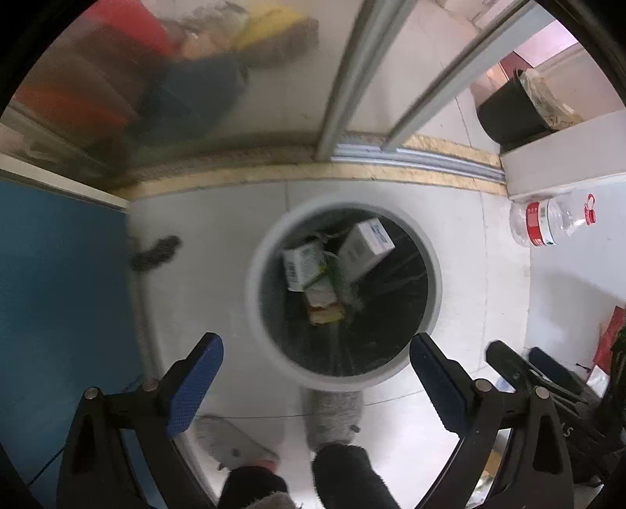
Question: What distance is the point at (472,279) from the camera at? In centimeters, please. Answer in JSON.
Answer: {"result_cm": 60.3}

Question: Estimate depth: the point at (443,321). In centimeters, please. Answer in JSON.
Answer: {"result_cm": 59.9}

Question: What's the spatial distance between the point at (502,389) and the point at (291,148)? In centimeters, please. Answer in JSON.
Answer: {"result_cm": 110.8}

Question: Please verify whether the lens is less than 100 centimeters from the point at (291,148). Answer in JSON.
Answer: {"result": true}

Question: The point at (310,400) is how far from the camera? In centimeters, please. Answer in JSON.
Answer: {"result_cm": 56.1}

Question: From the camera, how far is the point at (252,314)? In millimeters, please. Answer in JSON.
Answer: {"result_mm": 280}

